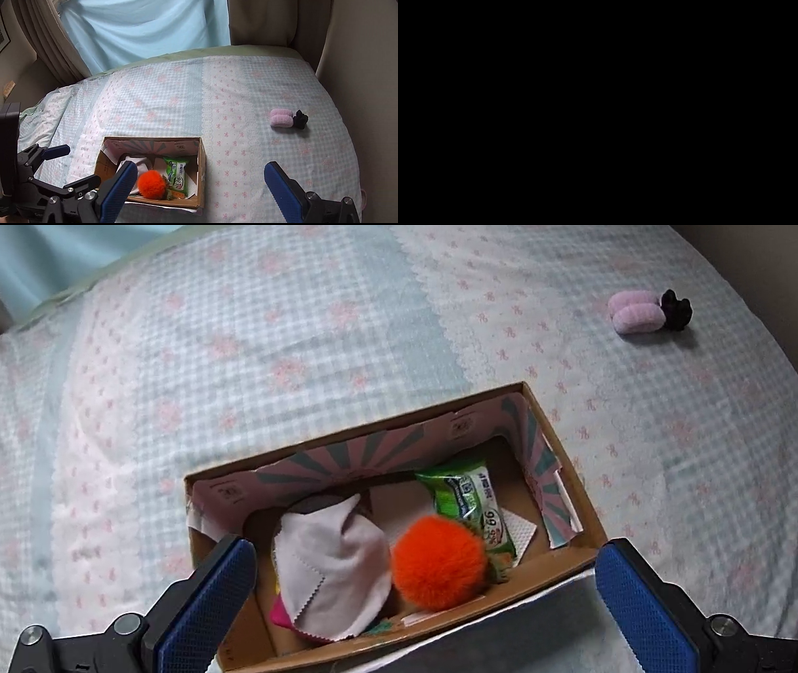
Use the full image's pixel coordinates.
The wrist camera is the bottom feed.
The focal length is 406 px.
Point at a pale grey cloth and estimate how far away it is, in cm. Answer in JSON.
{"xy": [332, 581], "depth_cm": 30.7}
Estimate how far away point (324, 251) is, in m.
0.55
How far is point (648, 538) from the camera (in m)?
0.38
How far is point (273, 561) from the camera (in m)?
0.35
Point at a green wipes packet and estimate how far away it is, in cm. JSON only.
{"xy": [475, 506], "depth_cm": 34.6}
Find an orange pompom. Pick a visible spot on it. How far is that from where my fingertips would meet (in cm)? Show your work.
Where the fingertips would meet: at (428, 531), depth ≈ 13.1 cm
Orange pompom: at (439, 563), depth ≈ 28.2 cm
Forward = object depth - fingertip depth = 28.2 - 13.1 = 15.1 cm
Right of the fingertips ≈ 0.8 cm
Down from the fingertips ≈ 6.6 cm
Distance = √(forward² + right² + down²) = √(15.1² + 0.8² + 6.6²) = 16.5 cm
